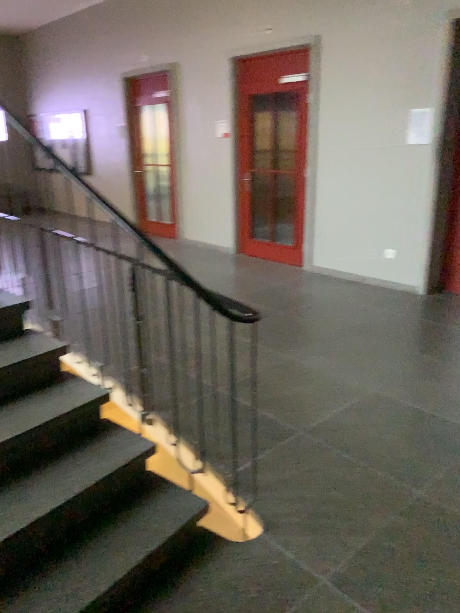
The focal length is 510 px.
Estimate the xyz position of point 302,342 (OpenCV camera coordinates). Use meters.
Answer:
(0.56, 0.33, 3.88)

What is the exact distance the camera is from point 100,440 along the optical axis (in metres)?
2.21

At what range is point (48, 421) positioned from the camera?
2010 millimetres

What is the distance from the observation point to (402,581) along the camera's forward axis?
1.79m

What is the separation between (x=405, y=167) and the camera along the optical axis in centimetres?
491

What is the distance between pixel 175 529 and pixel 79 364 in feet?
6.65

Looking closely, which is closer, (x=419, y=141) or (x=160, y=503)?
(x=160, y=503)

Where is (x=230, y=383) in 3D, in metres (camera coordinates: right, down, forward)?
(0.01, 0.43, 2.58)

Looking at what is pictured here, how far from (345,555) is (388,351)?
6.58 ft

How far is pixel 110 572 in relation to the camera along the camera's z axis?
1701 mm

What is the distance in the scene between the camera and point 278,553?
1.93 meters

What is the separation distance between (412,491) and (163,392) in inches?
59.4

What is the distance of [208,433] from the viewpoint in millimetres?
2688

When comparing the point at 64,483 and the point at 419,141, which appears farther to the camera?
the point at 419,141

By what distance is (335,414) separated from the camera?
9.48 ft

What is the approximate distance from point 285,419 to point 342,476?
0.56 metres

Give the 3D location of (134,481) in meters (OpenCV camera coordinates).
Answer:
(-0.40, 0.76, 2.11)

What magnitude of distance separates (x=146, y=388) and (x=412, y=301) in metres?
2.80

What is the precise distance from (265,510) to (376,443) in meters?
0.77

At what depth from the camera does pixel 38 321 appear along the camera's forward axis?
405 cm
